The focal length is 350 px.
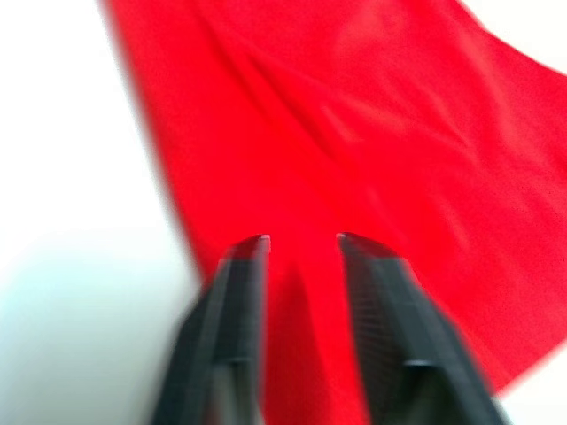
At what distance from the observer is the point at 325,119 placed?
6.36 inches

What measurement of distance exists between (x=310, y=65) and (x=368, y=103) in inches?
1.46

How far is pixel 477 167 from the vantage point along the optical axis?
170mm

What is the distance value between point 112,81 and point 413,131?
0.473ft

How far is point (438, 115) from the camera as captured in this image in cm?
18.4

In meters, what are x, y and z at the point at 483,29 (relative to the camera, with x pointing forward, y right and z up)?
(0.235, 0.137, 0.124)

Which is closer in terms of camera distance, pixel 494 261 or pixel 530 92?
pixel 494 261

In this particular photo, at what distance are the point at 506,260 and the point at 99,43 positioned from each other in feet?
0.69

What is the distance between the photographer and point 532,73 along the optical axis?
22.0 cm

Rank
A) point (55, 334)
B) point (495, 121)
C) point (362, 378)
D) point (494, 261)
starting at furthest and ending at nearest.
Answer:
point (495, 121) → point (494, 261) → point (55, 334) → point (362, 378)

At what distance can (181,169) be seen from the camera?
138 mm

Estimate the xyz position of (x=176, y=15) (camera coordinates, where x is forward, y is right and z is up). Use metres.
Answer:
(0.182, -0.056, 0.103)

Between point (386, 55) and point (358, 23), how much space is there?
2.8 centimetres

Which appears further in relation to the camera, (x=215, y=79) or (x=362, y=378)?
(x=215, y=79)

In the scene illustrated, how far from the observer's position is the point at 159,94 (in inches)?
6.14

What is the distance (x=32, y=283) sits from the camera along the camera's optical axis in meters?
0.11

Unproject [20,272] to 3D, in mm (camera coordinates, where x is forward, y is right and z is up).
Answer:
(111, -84, -20)

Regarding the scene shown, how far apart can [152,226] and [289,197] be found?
0.05m

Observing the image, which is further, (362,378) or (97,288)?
(97,288)

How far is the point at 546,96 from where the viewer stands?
0.689 feet

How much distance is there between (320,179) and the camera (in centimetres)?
15.1

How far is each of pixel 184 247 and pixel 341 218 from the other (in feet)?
0.21

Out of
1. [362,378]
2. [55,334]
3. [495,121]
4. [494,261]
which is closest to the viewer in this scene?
[362,378]
